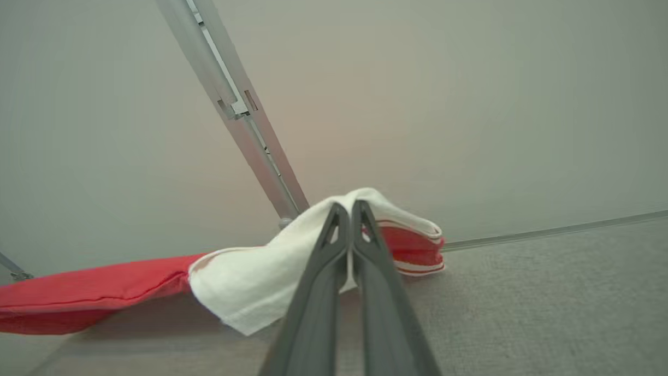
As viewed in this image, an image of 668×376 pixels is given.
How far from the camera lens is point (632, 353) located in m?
0.149

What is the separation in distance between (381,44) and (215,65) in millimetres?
254

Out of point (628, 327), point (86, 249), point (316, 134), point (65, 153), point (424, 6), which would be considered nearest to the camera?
point (628, 327)

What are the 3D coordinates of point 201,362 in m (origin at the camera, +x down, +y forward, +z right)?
(0.151, 0.229, -0.114)

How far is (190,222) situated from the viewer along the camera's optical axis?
0.595m

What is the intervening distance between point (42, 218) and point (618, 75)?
1.198m

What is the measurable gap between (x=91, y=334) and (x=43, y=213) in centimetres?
57.6

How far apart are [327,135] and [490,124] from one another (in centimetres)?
25.8

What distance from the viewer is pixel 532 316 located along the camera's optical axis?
19.0 centimetres

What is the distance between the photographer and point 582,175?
0.432 metres

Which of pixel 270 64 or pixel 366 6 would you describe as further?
pixel 270 64

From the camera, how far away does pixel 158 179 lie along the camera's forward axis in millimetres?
539

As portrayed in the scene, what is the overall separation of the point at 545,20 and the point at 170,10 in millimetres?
510

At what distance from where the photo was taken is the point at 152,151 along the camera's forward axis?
503 mm

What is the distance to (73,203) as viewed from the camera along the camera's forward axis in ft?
2.003

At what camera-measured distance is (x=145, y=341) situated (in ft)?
0.873

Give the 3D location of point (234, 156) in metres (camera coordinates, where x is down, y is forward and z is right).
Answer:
(-0.056, 0.494, -0.182)

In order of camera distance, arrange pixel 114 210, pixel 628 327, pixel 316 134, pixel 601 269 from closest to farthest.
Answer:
pixel 628 327, pixel 601 269, pixel 316 134, pixel 114 210

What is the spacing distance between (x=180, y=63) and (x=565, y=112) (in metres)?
0.589

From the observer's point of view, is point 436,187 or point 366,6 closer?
point 366,6

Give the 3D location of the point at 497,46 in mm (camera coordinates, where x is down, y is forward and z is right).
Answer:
(-191, 352, 220)

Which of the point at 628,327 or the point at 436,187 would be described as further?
the point at 436,187

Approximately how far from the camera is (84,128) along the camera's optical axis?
493 mm
